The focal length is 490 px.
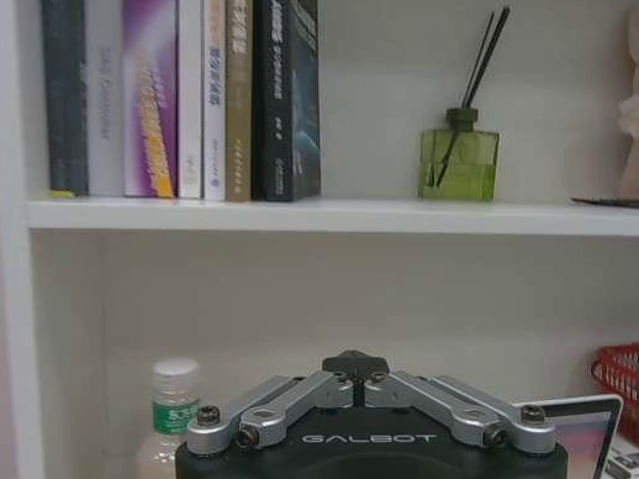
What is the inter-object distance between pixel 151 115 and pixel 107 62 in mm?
55

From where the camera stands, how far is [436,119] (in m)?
0.65

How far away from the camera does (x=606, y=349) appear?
0.75m

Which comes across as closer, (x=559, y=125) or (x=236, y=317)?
(x=236, y=317)

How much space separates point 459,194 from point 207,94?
1.198ft

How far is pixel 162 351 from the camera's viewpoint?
61.8 centimetres

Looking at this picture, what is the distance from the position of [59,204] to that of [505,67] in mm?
580

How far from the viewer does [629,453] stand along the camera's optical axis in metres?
0.63

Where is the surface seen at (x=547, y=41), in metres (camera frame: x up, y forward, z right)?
(0.275, 0.672, 0.316)

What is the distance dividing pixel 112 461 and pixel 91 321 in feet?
0.69

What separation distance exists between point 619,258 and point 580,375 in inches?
7.87

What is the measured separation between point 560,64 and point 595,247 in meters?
0.28

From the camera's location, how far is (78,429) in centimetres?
47.4

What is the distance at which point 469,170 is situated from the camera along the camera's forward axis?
25.04 inches

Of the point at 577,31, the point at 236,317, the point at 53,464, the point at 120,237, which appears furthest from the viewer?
the point at 577,31

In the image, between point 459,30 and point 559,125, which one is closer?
point 459,30

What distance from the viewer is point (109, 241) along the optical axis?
58.4 cm

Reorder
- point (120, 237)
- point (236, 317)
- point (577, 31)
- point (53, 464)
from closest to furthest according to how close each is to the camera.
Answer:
point (53, 464) → point (120, 237) → point (236, 317) → point (577, 31)

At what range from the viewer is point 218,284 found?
0.62 m

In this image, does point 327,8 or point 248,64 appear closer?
point 248,64

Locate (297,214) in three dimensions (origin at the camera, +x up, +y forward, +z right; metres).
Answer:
(0.019, 0.383, -0.017)

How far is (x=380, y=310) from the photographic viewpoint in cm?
67.7

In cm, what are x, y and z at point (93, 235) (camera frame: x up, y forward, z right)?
(0.4, 53.5, -24.8)
